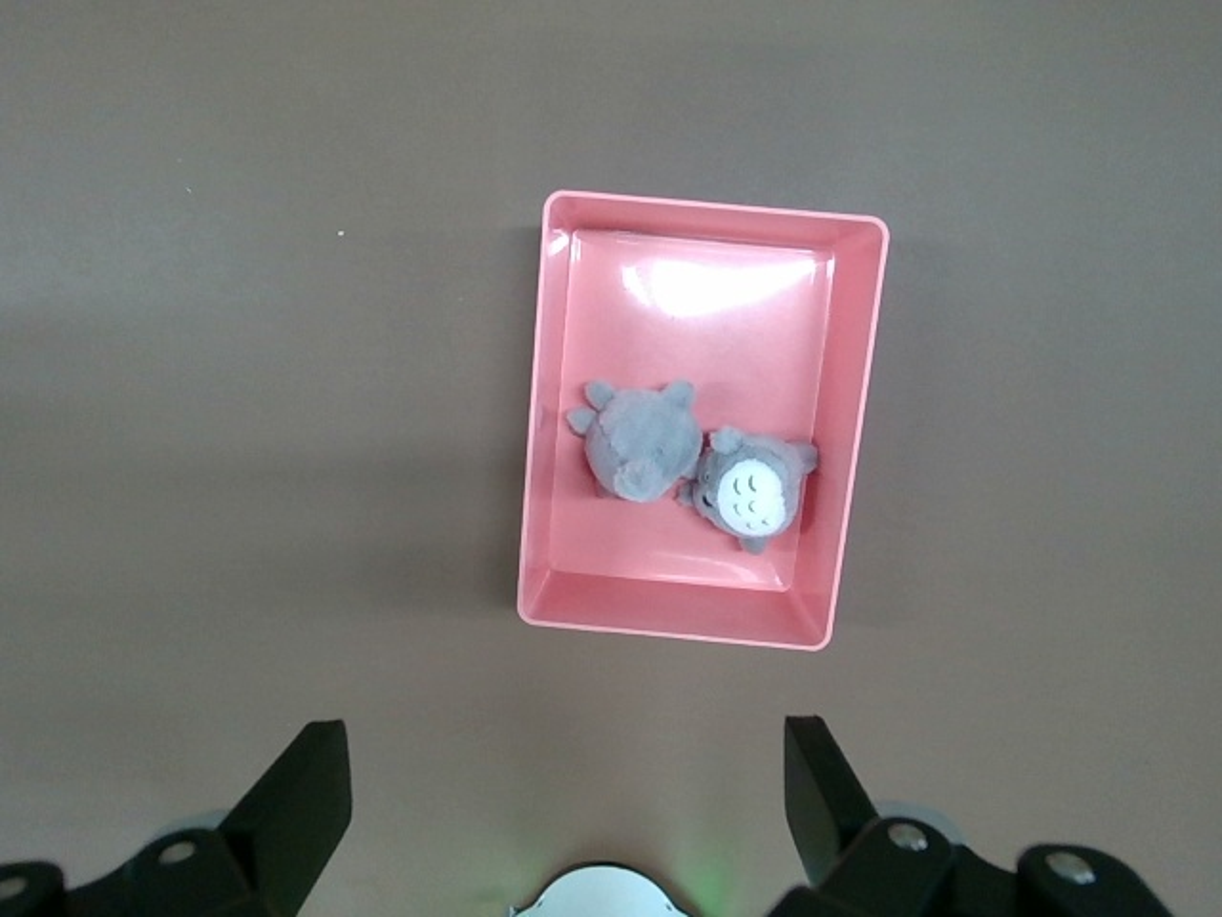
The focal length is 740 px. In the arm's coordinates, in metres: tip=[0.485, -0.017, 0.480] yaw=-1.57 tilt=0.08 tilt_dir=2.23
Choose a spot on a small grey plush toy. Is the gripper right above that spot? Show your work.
Small grey plush toy: pixel (642, 434)
Spot straight below the gripper: (628, 452)
Gap right in the image ≈ 0.011 m
Gap up in the image ≈ 0.013 m
Image right, in the arm's axes = (cos(yaw), sin(yaw)) = (cos(-1.57), sin(-1.57)) = (0.001, -1.000)
Image up, in the arm's axes = (-sin(yaw), cos(yaw)) = (1.000, 0.001)
Move = gap right * image right + gap up * image up = 0.011 * (0.001, -1.000) + 0.013 * (1.000, 0.001) = (0.013, -0.011) m
New position = tip + move = (0.485, -0.017) + (0.013, -0.011) = (0.498, -0.028) m
Distance to move = sqrt(0.013^2 + (-0.011)^2) = 0.017 m
Lined up (within 0.02 m)? 0.017 < 0.02, so yes
